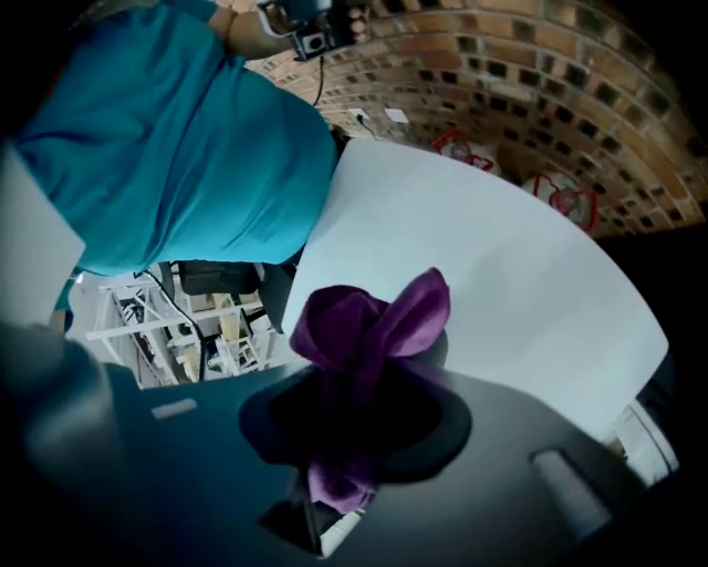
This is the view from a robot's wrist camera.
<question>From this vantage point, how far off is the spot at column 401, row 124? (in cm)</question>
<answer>63.2 cm</answer>
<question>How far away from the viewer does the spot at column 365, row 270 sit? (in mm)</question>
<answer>329 mm</answer>
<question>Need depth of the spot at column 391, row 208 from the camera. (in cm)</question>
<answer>28.4 cm</answer>
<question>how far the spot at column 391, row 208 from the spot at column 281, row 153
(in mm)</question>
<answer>220 mm</answer>
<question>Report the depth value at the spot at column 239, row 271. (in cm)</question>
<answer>100.0 cm</answer>
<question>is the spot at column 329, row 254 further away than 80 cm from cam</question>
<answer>No</answer>
